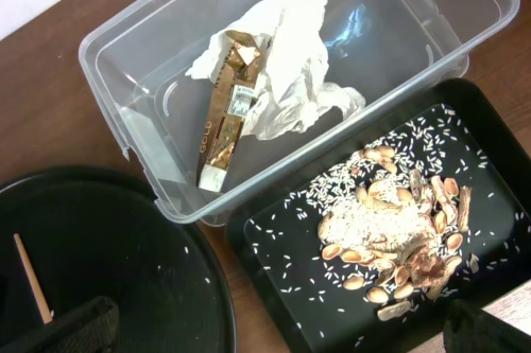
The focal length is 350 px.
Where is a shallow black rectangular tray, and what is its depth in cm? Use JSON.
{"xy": [342, 343], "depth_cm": 33.7}
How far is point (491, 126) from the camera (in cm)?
31.8
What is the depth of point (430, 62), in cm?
35.7
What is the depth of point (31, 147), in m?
0.40
